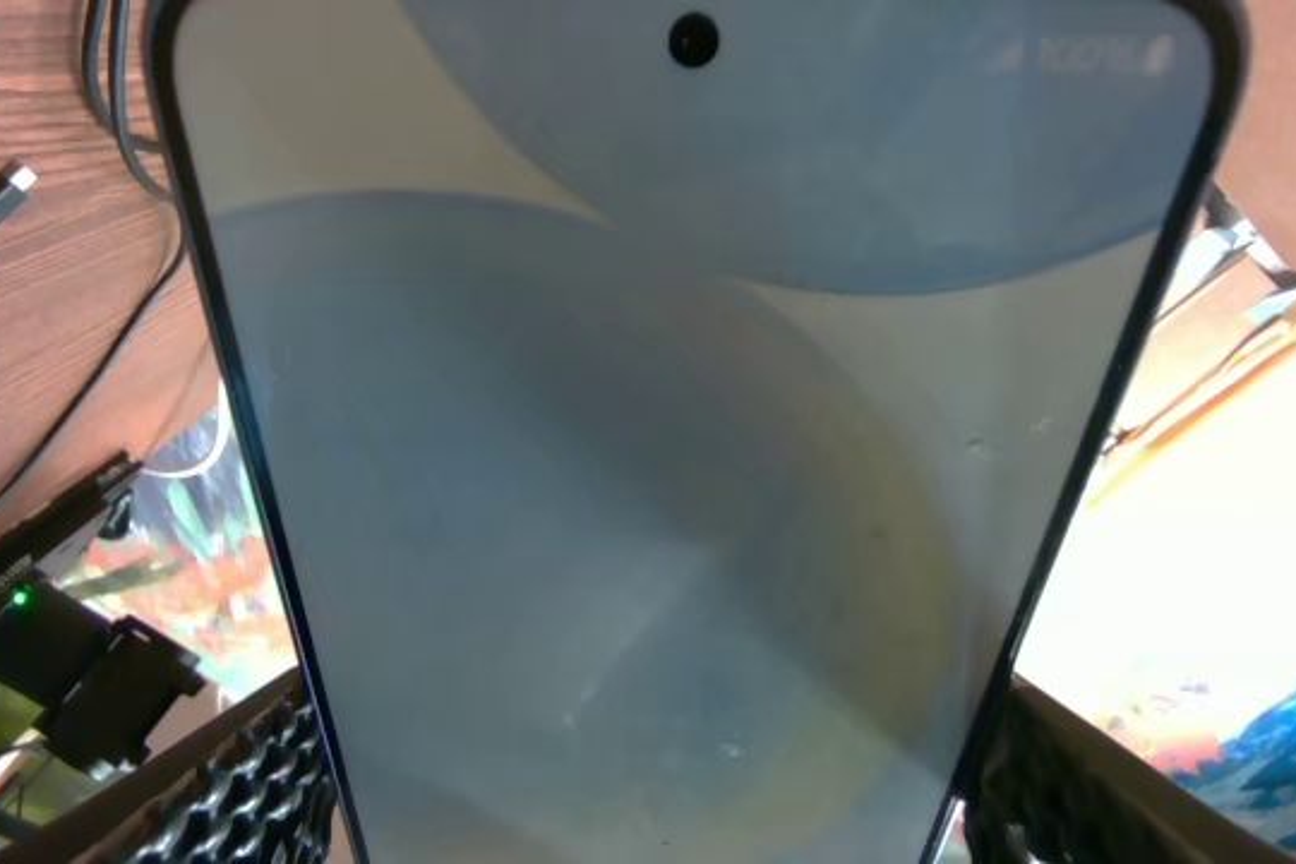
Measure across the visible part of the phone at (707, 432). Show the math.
Physical size ≈ 7.6 cm
Edges: (241, 432), (1105, 432)
Size in pixels = 1105 - 241 = 864 px
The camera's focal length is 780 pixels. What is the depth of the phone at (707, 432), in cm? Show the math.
Depth = focal length × physical size / size in pixels = 780 × 7.6 / 864 = 6.9 cm
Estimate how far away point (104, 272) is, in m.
0.382
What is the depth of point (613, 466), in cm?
7.1
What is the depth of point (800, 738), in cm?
8.4
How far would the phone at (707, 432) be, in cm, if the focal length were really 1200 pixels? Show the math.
Depth = focal length × physical size / size in pixels = 1200 × 7.6 / 864 = 10.6 cm
